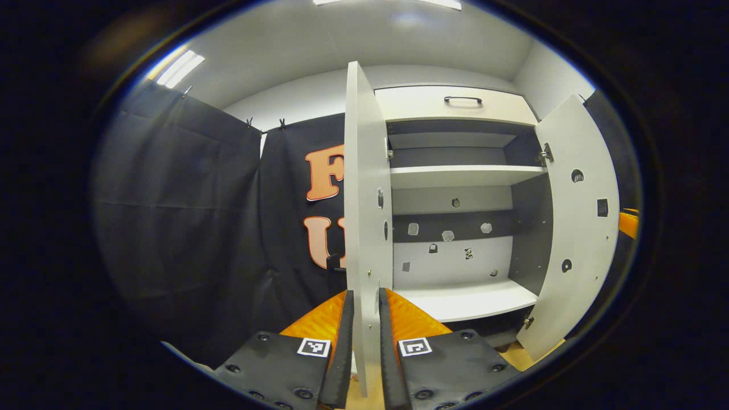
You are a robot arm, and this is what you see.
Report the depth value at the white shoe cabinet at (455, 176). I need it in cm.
46.0 centimeters
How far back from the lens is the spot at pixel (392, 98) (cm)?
44.7 centimeters
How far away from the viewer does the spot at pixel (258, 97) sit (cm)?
178.5 centimeters
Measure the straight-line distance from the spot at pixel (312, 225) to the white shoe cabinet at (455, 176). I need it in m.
0.710 meters
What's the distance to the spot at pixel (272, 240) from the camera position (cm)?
86.3 centimeters
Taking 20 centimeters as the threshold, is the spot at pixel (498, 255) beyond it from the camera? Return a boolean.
true
